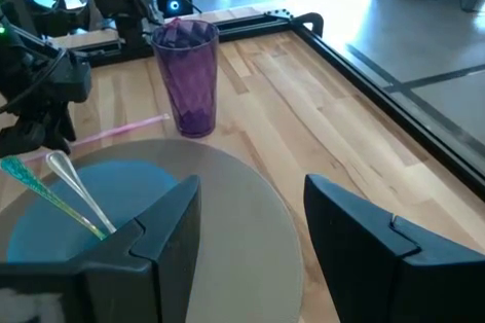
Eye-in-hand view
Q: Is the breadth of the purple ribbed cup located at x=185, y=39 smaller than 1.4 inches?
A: no
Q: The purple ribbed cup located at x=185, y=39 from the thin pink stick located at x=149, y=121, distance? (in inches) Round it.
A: 6 inches
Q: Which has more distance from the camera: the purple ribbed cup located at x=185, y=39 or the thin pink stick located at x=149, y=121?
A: the thin pink stick
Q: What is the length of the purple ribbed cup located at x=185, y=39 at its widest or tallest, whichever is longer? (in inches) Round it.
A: 6 inches
